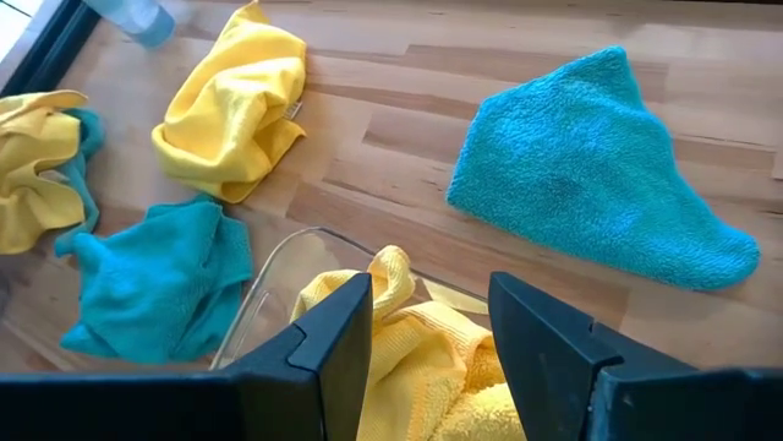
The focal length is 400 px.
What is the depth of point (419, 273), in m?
0.317
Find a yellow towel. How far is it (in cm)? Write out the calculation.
Location: (42, 206)
Edge pixels: (42, 93), (42, 232)
Span in pixels = 232 - 93 = 139 px
Physical span ~ 15.8 cm
Depth = focal length * physical span / span in pixels = 400 * 15.8 / 139 = 45.5 cm
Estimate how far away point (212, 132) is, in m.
0.386
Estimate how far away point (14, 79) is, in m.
0.574
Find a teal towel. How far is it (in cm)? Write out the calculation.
Location: (166, 270)
Edge pixels: (150, 362), (168, 205)
Span in pixels = sqrt((168 - 150)**2 + (362 - 205)**2) = 158 px
Physical span ~ 14.2 cm
Depth = focal length * physical span / span in pixels = 400 * 14.2 / 158 = 35.9 cm
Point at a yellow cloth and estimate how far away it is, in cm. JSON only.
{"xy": [224, 136], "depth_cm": 37.7}
